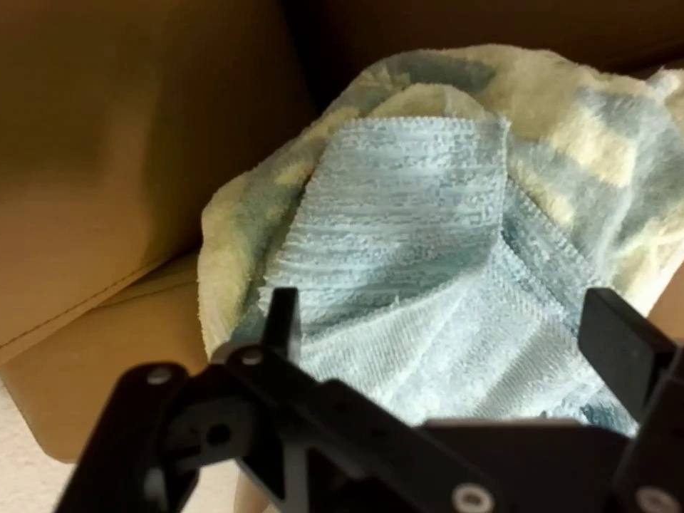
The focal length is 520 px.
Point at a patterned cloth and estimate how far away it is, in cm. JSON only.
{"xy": [544, 189], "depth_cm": 19.9}
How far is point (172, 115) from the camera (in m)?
0.257
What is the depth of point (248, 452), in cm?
11.7
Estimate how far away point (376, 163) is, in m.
0.188
